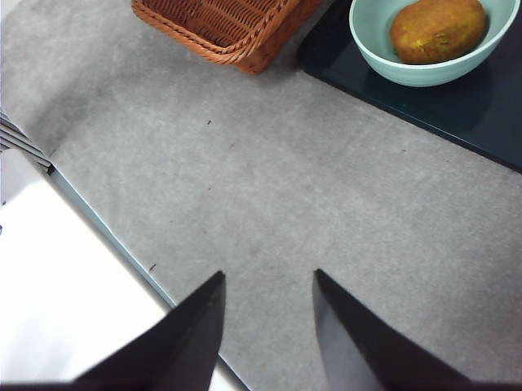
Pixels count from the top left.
(1) Shift needed to aim at the brown-yellow oval fruit at (439, 30), excluding any forward motion?
1: 5.3 inches to the left, 3.4 inches up
2: 5.3 inches to the right, 3.4 inches up
3: 5.3 inches to the right, 3.4 inches down
4: 5.3 inches to the left, 3.4 inches down
Solution: 2
(2) Looking at this photo, what's the depth of the brown-yellow oval fruit at (439, 30)?
1: 5.9 inches
2: 11.5 inches
Solution: 2
